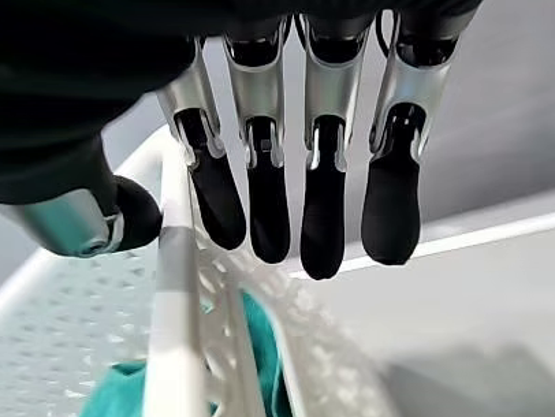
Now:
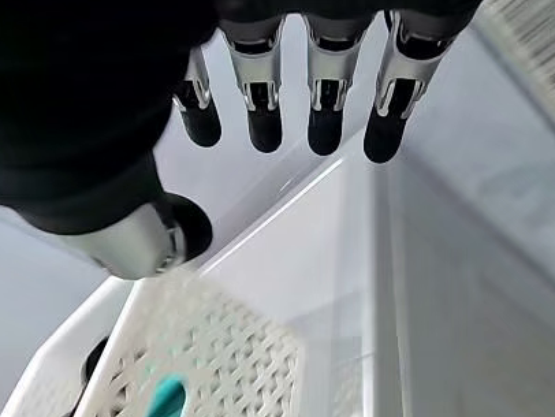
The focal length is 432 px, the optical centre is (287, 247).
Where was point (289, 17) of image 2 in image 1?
[526, 0]
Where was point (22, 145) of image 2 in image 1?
on the gripper
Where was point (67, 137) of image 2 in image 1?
on the gripper
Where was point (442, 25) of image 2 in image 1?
on the gripper
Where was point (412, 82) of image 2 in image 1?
on the gripper
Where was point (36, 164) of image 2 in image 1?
on the gripper
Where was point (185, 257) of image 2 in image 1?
on the gripper
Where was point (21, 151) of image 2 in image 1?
on the gripper
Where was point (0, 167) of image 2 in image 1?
on the gripper
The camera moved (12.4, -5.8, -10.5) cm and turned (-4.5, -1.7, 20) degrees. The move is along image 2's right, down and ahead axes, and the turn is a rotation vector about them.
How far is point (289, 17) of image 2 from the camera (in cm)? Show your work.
Match in image 1: (526, 0)
Lens distortion: small
Corrected for the turn = (526, 0) rotated by (4.5, 1.7, -20) degrees = (444, -127)
Disparity in x = 444 - 289 = 155 px
Pixels from centre = 444 - 287 = 157 px
Depth = (focal length × move right - pixels from centre × move ahead) / disparity = (432 × 12.4 - 157 × (-10.5)) / 155 = (5356.8 - (-1648.5)) / 155 = 7005.3 / 155 = 45.2 cm
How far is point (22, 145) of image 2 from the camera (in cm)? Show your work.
Match in image 1: it moves with the camera, so can't triangulate
Depth by eye ≈ 6.2 cm
